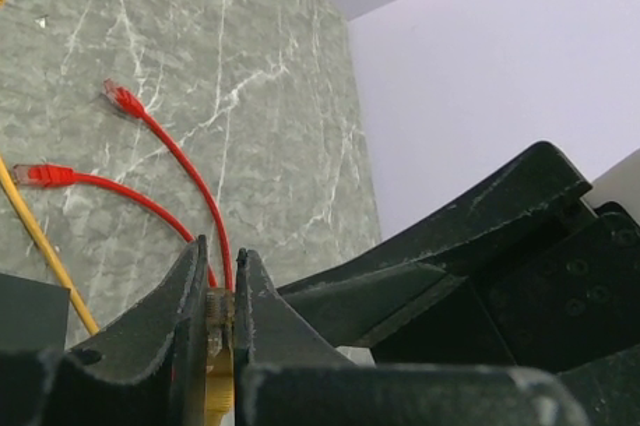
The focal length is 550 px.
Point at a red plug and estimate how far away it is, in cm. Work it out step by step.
Pixel: (119, 95)
Edge pixels: (104, 83), (143, 115)
Span in the image = sqrt((143 - 104)^2 + (115 - 83)^2) = 50 px
True span ≈ 3.8 cm
Distance = focal length * true span / span in the image = 550 * 3.8 / 50 = 41.8 cm
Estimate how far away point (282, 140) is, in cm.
63.8
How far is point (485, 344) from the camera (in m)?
0.18
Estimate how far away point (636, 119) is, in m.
0.69
